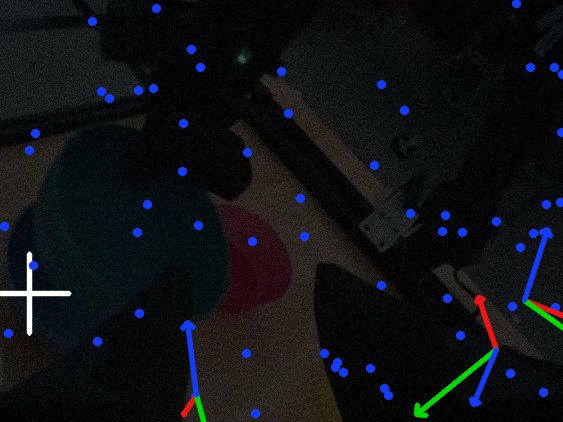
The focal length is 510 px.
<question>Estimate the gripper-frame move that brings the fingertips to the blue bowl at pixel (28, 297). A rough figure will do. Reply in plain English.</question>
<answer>14 cm left, 13 cm down and 22 cm forward to reach the blue bowl at pixel (28, 297).</answer>
